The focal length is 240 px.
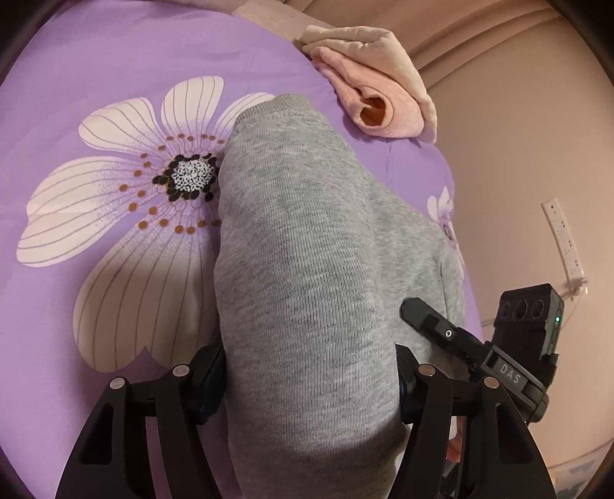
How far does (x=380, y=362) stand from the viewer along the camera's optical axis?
69 millimetres

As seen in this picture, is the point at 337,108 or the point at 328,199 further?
the point at 337,108

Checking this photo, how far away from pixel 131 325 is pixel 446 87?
1568mm

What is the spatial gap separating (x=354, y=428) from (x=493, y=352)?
115 millimetres

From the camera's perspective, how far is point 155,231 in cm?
12.3

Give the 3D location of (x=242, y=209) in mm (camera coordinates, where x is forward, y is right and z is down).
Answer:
(95, -27, -22)

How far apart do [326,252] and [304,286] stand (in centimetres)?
1.4

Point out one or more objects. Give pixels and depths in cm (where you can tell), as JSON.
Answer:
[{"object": "small grey knit garment", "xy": [299, 238], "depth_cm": 7.9}, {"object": "purple flowered bedspread", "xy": [96, 69]}]

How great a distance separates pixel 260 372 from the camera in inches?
2.80

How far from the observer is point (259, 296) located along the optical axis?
78 millimetres

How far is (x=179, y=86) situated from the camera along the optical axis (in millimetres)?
153

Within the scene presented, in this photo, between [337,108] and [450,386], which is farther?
[337,108]

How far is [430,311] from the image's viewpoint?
147 millimetres

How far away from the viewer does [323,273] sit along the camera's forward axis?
0.074 meters

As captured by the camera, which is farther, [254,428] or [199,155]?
[199,155]

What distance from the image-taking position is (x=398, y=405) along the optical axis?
6.7 cm

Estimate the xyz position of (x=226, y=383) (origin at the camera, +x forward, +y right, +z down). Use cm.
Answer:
(8.4, -3.2, 4.9)

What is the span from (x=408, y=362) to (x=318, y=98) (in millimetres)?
312
